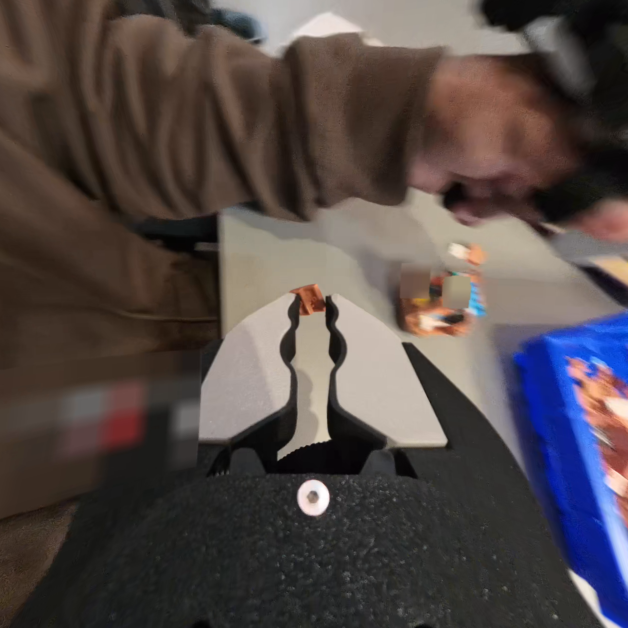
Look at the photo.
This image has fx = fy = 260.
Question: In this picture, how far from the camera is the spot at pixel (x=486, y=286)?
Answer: Roughly 0.304 metres from the viewpoint.

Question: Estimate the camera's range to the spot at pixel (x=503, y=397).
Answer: About 0.264 metres from the camera.

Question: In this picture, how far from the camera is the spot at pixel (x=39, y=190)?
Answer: 0.154 metres or so.

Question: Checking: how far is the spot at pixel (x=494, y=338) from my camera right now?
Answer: I'd estimate 0.284 metres.

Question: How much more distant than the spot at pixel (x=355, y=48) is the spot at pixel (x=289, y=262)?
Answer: Roughly 0.116 metres farther from the camera.

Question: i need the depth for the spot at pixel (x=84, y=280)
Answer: Its depth is about 0.174 metres.

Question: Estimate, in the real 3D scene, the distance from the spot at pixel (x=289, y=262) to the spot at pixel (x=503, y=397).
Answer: They're about 0.253 metres apart.

